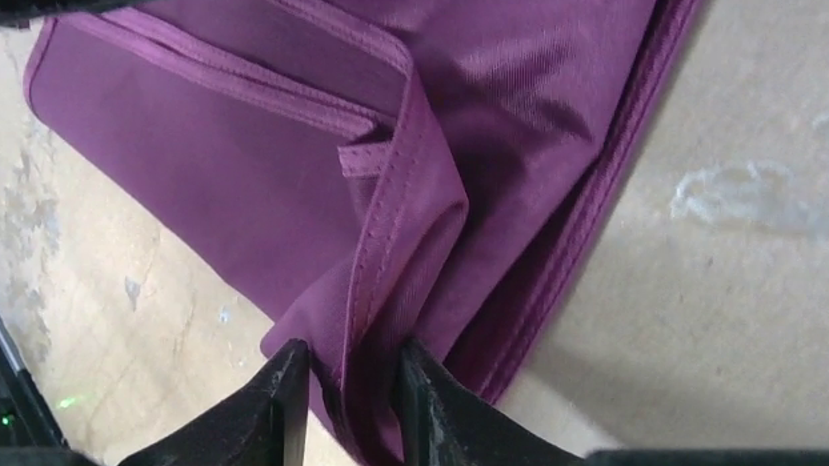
| the cloth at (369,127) fingertip range (centimetres) | 7.1 |
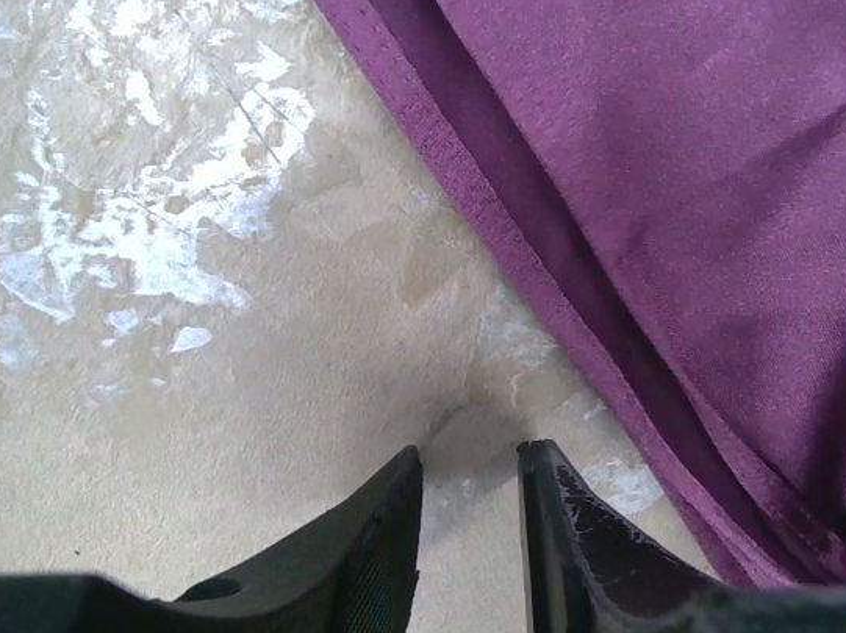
| the cloth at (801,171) fingertip range (centimetres) | 9.2 |
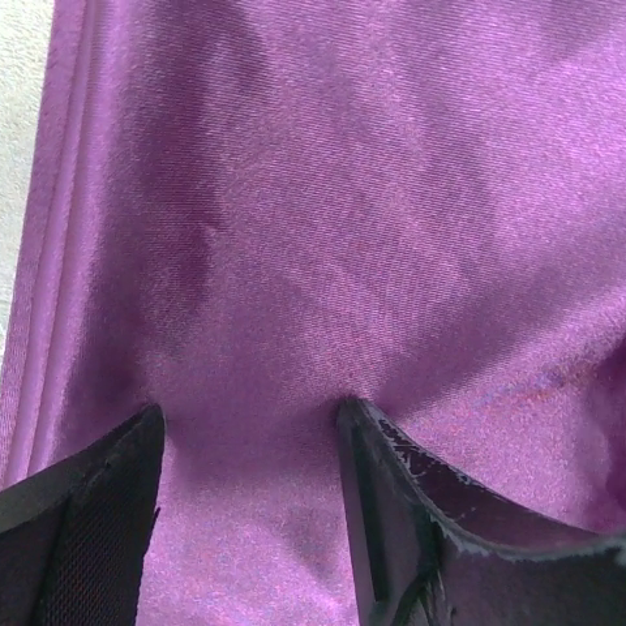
| the cloth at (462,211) fingertip range (centimetres) | 7.2 |
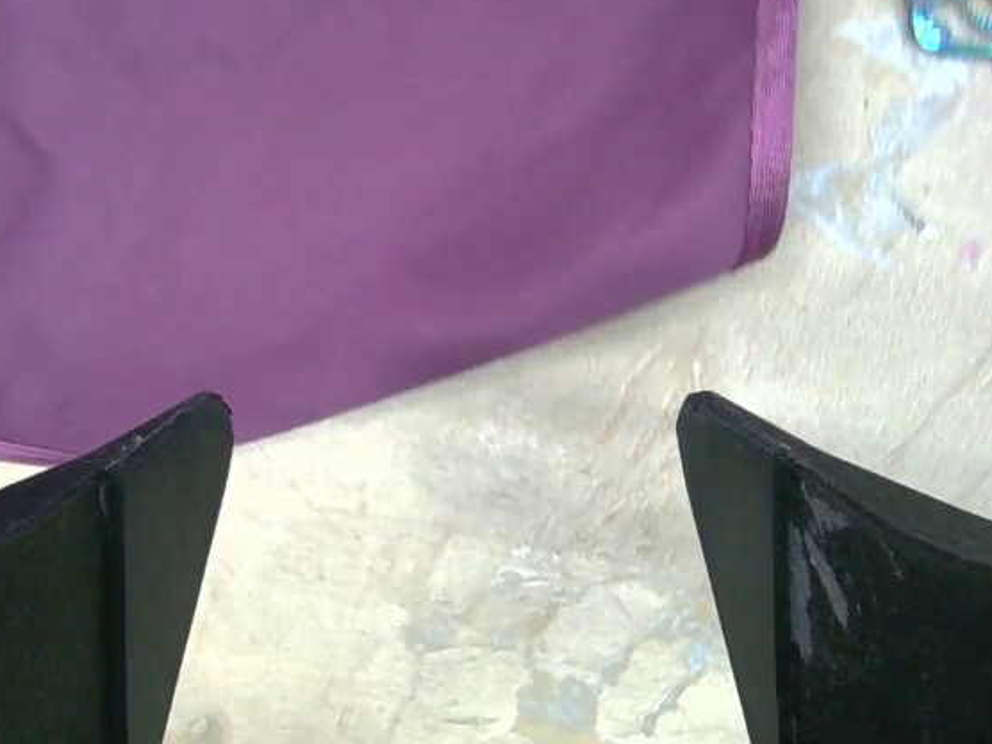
| the ornate rainbow handle fingertip range (centimetres) | 15.2 |
